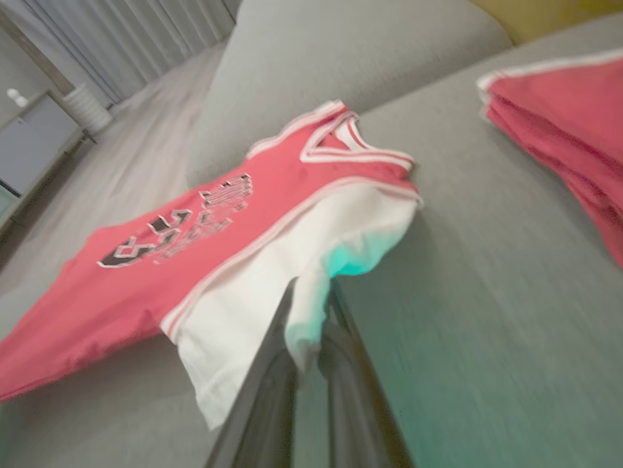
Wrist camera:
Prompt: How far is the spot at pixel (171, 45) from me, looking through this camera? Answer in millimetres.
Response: 3351 mm

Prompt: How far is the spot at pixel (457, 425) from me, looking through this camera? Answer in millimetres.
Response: 127 mm

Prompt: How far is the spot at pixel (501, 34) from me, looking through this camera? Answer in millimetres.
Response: 449 mm

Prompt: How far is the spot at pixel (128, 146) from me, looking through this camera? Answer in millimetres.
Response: 2251 mm

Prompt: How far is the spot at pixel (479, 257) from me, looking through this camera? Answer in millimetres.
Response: 171 mm

